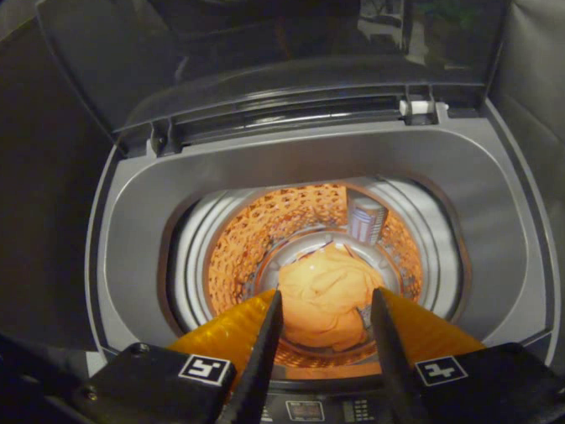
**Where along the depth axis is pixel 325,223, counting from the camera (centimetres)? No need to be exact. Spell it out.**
twenty-six centimetres

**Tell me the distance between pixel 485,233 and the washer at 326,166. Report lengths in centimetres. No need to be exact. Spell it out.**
fifteen centimetres

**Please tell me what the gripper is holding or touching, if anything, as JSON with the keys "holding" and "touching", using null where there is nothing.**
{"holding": null, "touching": null}

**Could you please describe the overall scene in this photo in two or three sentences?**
The photo looks down into an open top-loading washing machine with a grey rim and a dark see-through lid raised at the back. A bundle of fabric lies at the bottom of the round, perforated drum. Two gripper fingers with black-and-white square markers near them reach in from the lower edge of the view.

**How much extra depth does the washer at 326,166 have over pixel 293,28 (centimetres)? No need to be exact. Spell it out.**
nine centimetres

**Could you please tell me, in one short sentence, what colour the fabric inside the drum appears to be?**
The fabric appears to be light orange.

